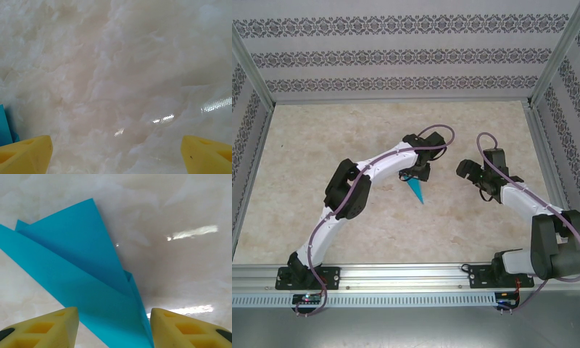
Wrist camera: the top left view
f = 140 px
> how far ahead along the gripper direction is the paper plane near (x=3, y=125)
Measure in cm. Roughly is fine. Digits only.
10
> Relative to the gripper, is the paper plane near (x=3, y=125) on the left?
Yes.
